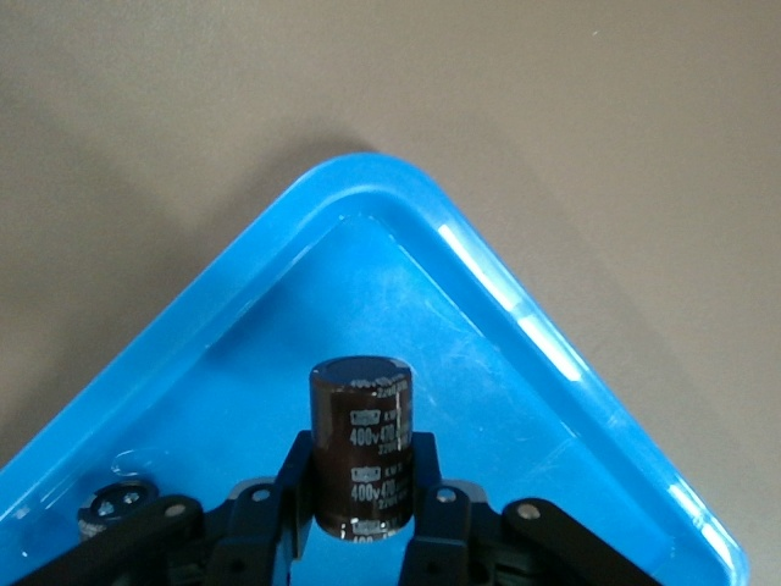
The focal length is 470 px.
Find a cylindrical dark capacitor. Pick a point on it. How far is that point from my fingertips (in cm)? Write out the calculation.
Where the fingertips would meet: pixel (364, 477), depth ≈ 16.4 cm
Cylindrical dark capacitor: pixel (361, 393), depth ≈ 12.2 cm
Ahead = object depth - fingertip depth = 12.2 - 16.4 = -4.2 cm
Right of the fingertips ≈ 0.2 cm
Down from the fingertips ≈ -3.8 cm
Total distance = √(ahead² + right² + down²) = √((-4.2)² + 0.2² + (-3.8)²) = 5.7 cm
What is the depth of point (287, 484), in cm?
12.6
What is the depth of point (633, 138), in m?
0.214
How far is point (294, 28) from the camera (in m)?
0.178
